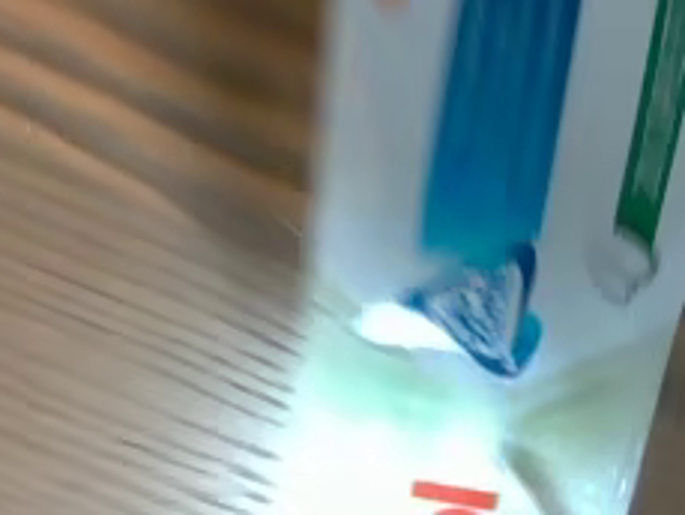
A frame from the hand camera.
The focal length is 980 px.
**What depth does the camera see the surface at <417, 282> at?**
About 116 mm from the camera.

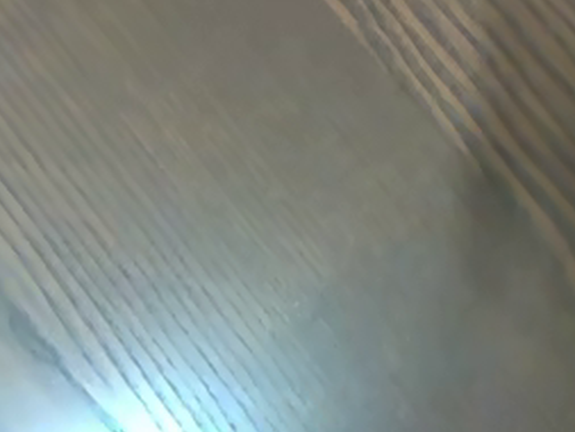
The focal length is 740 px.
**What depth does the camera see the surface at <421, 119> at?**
About 321 mm from the camera.

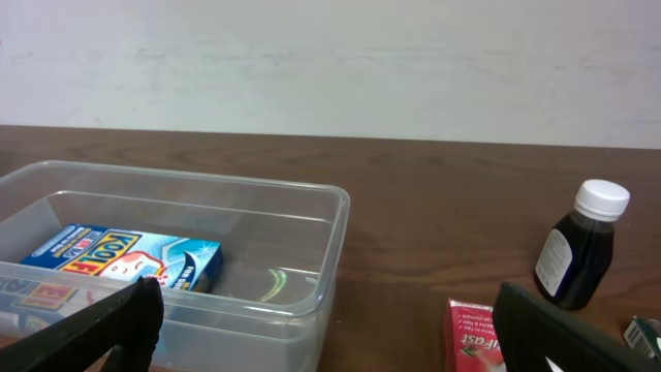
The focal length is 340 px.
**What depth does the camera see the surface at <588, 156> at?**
About 536 mm from the camera.

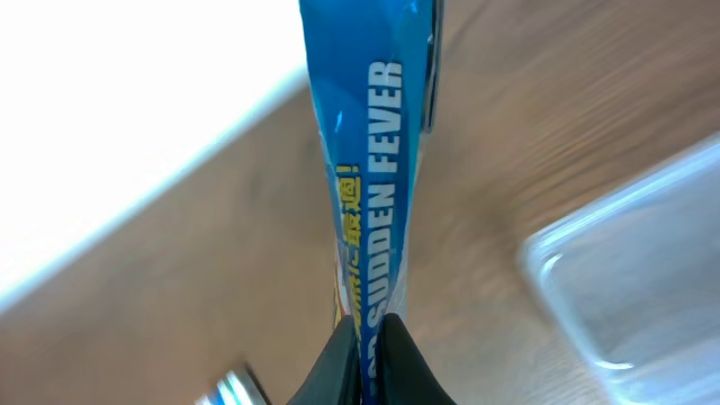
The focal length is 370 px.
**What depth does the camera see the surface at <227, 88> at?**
About 415 mm from the camera.

